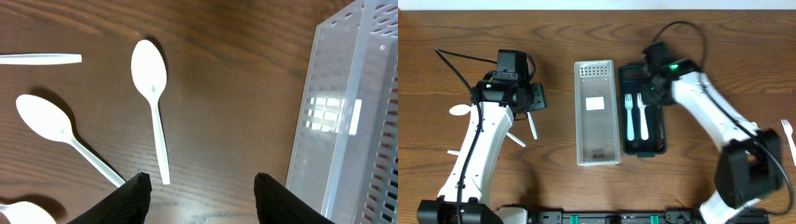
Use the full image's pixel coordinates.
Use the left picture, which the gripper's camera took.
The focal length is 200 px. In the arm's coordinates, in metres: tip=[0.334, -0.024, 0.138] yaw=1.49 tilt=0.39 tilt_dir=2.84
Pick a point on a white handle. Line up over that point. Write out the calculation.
White handle: pixel (40, 59)
Going straight down, the gripper lands at: (189, 131)
Offset right in the picture ≈ -0.166 m
Offset up in the picture ≈ 0.081 m
Picture right, in the arm's axes = (cos(yaw), sin(yaw)) = (cos(1.49), sin(1.49)) = (0.081, 0.997)
Picture up, in the arm's axes = (-sin(yaw), cos(yaw)) = (-0.997, 0.081)
Move = offset right × picture right + offset up × picture up = -0.166 × (0.081, 0.997) + 0.081 × (-0.997, 0.081) = (-0.094, -0.159) m
New position = tip + move = (0.334, -0.024) + (-0.094, -0.159) = (0.240, -0.183) m
Distance to move = √((-0.094)² + (-0.159)²) = 0.185 m
Lined up to begin with (within 0.02 m)? 0.185 ≥ 0.02, so no
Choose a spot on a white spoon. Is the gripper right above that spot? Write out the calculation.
White spoon: pixel (154, 93)
Going straight down, the gripper lands at: (189, 131)
Offset right in the picture ≈ -0.041 m
Offset up in the picture ≈ 0.045 m
Picture right, in the arm's axes = (cos(yaw), sin(yaw)) = (cos(1.49), sin(1.49)) = (0.081, 0.997)
Picture up, in the arm's axes = (-sin(yaw), cos(yaw)) = (-0.997, 0.081)
Move = offset right × picture right + offset up × picture up = -0.041 × (0.081, 0.997) + 0.045 × (-0.997, 0.081) = (-0.048, -0.037) m
New position = tip + move = (0.334, -0.024) + (-0.048, -0.037) = (0.286, -0.061) m
Distance to move = √((-0.048)² + (-0.037)²) = 0.061 m
Lined up (within 0.02 m)? 0.061 ≥ 0.02, so no
